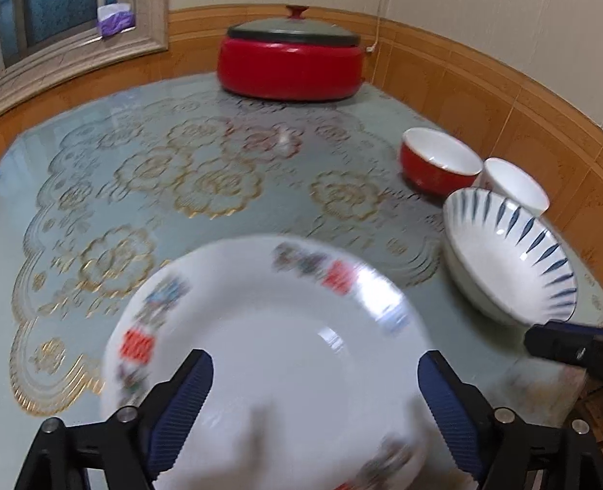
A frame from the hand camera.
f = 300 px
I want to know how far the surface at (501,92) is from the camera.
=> 91.0 centimeters
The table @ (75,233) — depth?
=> 27.1 centimeters
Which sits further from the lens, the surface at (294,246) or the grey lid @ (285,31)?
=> the grey lid @ (285,31)
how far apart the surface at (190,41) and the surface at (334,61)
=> 95.7 centimeters
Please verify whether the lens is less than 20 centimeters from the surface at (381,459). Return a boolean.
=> true
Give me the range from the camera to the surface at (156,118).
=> 47.0 centimeters
